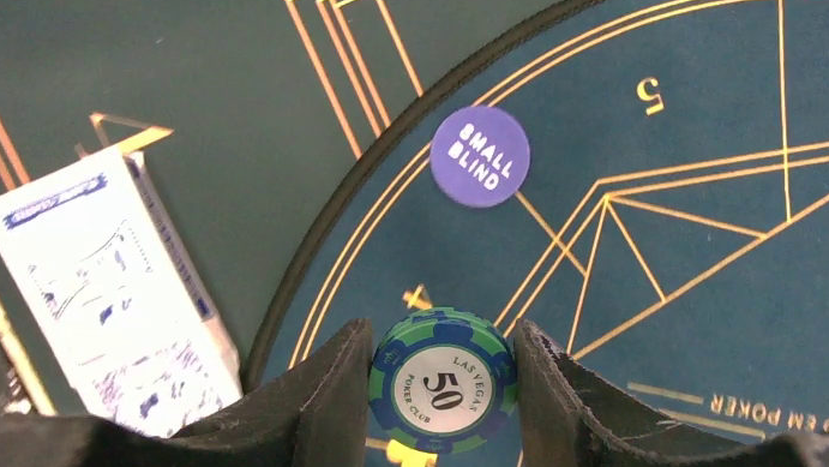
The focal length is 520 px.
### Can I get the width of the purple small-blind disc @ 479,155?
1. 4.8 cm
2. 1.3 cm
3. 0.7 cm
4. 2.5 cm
1

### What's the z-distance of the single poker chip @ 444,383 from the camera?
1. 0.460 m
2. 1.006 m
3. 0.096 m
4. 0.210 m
3

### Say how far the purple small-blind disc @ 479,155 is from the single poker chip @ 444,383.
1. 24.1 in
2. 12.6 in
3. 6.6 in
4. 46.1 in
3

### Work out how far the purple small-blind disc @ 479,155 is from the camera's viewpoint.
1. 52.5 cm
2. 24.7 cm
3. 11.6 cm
2

